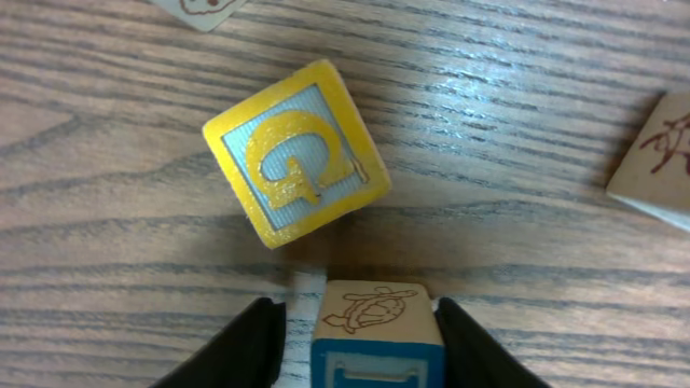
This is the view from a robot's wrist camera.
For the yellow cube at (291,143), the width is 3.0 cm.
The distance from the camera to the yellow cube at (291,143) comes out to 7.0 cm.
